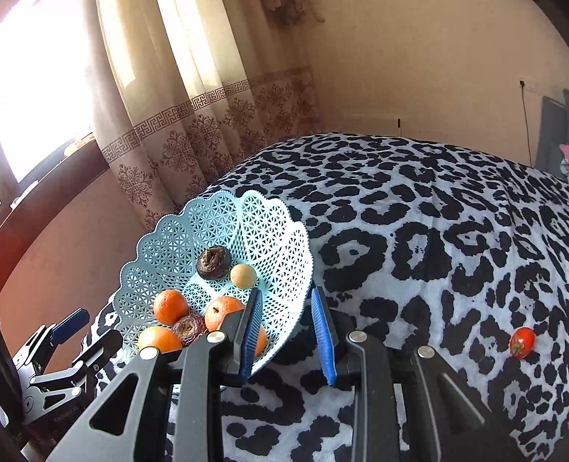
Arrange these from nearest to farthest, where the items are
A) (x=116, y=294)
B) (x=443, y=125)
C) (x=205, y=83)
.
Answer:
(x=116, y=294) < (x=205, y=83) < (x=443, y=125)

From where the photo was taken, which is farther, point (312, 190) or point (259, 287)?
point (312, 190)

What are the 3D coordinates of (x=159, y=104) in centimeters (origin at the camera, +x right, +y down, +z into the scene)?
(-35.4, -36.3, 50.2)

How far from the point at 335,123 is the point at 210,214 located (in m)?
1.512

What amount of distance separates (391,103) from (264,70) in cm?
82.9

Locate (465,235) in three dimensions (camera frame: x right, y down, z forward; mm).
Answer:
(200, 3, 193)

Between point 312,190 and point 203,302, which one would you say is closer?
point 203,302

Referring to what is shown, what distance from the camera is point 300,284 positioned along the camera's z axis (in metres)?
0.181

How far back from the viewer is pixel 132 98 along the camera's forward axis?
1.445 ft

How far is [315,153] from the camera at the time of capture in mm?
404

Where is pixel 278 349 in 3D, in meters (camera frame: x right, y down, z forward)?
(-0.004, 0.076, 0.132)

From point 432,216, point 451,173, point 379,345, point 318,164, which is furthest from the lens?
point 318,164

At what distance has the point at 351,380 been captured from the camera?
2.34 inches

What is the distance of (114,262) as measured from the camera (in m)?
0.571

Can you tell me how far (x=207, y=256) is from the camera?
231 millimetres

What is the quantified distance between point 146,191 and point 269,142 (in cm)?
69.4

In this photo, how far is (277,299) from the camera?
204 millimetres

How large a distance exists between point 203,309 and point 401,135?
5.171 feet

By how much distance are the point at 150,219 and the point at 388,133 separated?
1483mm

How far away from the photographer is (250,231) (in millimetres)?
256

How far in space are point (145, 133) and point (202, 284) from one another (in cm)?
54.2

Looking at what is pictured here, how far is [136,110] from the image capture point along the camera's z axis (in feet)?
1.532
